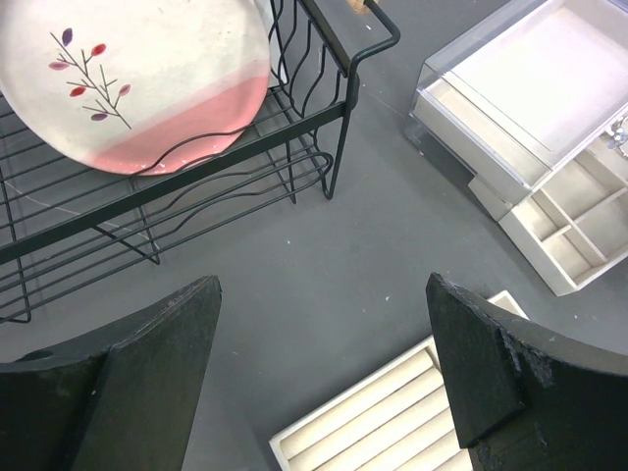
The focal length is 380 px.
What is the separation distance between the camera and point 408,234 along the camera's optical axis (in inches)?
14.59

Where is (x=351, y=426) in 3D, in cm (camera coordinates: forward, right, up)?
(30.1, 2.6, -15.0)

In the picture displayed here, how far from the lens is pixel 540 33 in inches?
15.32

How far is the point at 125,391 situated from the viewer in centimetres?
8.1

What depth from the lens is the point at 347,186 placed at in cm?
39.0

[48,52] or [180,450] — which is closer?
[180,450]

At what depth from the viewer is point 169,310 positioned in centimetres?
10.7

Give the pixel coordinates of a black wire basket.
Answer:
[324,118]

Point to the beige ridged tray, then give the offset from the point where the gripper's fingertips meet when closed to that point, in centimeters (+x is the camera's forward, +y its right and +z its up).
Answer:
(392, 423), offset (15.2, 5.8, -12.9)

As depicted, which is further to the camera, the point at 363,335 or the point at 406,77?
the point at 406,77

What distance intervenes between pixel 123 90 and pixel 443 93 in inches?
10.97

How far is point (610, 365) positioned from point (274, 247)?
0.317 metres

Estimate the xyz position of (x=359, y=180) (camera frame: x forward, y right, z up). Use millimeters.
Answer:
(392, 42, 57)

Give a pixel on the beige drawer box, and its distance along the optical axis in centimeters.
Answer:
(535, 88), 36.5 centimeters

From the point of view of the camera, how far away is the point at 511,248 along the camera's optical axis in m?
0.363

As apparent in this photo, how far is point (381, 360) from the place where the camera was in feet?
1.083

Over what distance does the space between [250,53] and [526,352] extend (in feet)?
1.119

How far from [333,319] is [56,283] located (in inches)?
10.26

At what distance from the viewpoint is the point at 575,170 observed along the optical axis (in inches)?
15.24
